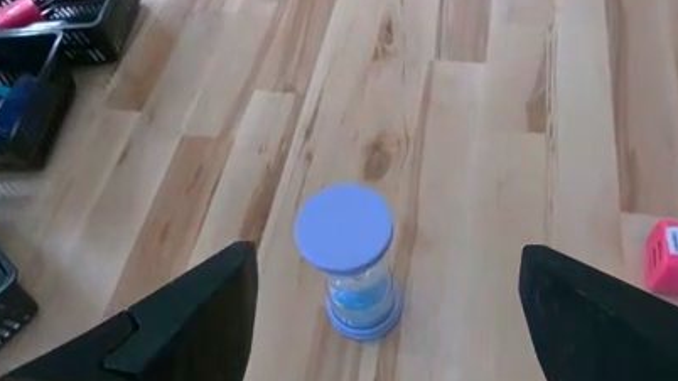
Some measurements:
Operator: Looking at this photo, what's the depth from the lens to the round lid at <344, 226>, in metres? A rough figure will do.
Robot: 0.25 metres
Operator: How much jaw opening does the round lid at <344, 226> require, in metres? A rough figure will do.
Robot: 0.04 metres
